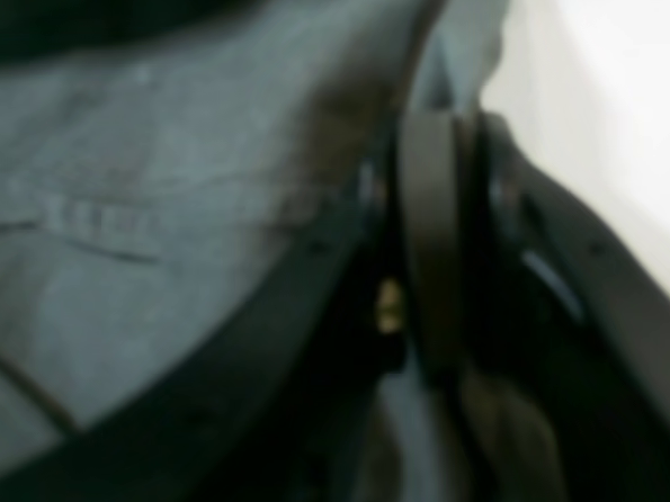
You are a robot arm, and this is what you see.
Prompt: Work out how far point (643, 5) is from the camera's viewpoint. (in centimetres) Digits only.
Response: 10.1

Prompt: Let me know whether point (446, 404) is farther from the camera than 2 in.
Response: yes

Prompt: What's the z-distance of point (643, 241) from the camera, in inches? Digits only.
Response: 4.0

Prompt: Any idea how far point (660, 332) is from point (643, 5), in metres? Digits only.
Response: 0.070

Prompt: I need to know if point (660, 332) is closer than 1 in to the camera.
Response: no

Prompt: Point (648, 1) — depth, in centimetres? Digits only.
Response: 10.1

